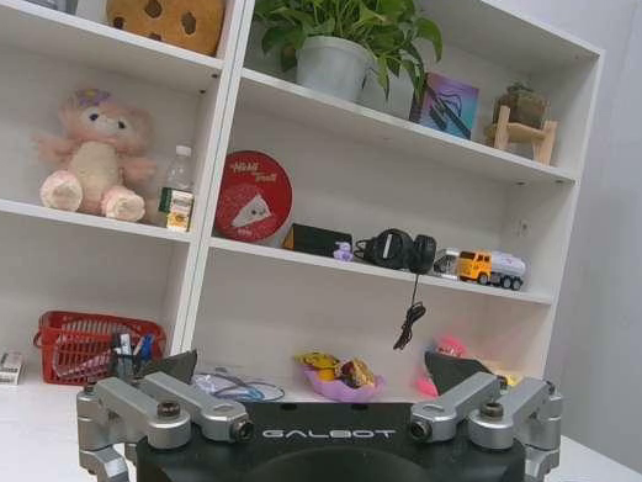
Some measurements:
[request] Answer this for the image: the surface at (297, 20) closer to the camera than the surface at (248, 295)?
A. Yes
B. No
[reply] A
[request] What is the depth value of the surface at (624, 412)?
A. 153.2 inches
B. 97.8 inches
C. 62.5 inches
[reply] C
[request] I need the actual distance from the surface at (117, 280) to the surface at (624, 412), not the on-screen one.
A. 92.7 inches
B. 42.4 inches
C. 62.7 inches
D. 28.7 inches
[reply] C
